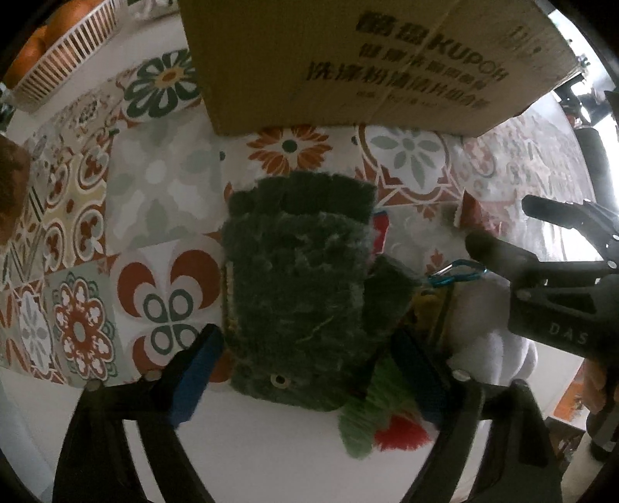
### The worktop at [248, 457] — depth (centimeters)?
about 12.9 centimeters

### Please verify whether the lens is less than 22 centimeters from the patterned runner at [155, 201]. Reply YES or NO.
YES

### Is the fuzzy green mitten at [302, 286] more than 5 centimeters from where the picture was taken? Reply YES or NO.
YES

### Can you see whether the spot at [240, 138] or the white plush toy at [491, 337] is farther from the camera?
the spot at [240, 138]

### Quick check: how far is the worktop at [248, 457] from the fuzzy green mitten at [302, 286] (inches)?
about 5.7 inches

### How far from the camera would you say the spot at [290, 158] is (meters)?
about 0.142 meters

